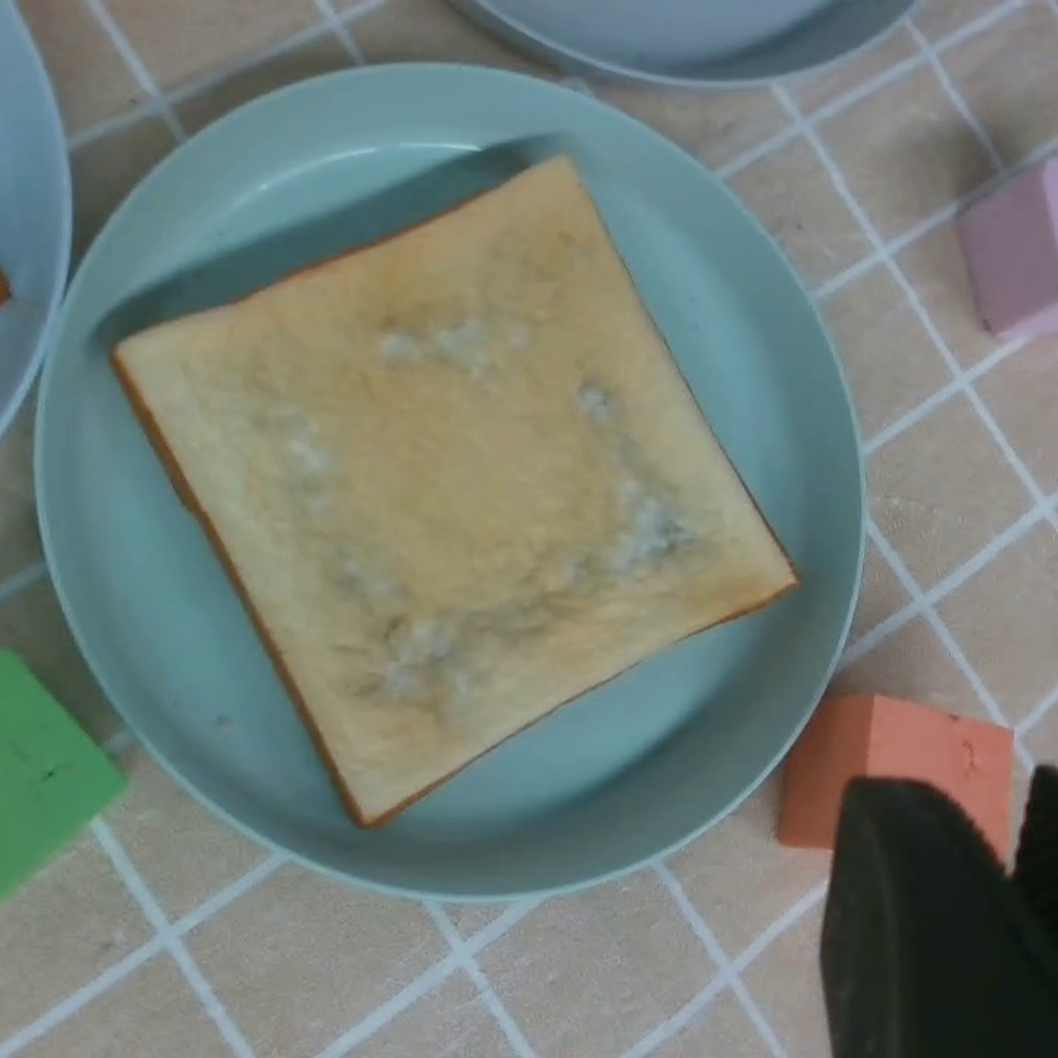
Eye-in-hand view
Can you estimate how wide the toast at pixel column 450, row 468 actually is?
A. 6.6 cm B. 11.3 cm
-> B. 11.3 cm
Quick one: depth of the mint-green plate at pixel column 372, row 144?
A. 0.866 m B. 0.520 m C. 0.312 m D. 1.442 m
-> C. 0.312 m
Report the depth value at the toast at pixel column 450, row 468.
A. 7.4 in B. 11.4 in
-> B. 11.4 in
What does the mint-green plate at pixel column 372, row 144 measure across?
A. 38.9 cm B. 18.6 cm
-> B. 18.6 cm
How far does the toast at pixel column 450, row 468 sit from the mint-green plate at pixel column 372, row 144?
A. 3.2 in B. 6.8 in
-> A. 3.2 in
